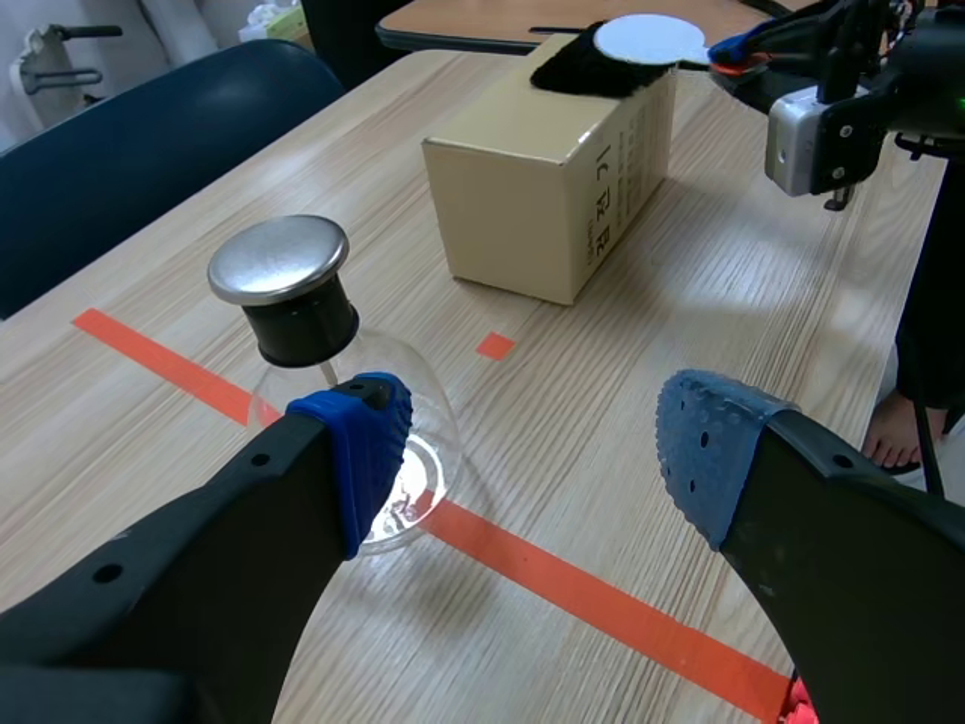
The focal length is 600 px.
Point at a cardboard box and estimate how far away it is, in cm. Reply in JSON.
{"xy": [540, 177], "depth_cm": 32.5}
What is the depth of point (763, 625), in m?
0.24
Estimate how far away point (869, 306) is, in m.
0.35
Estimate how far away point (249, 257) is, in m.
0.20
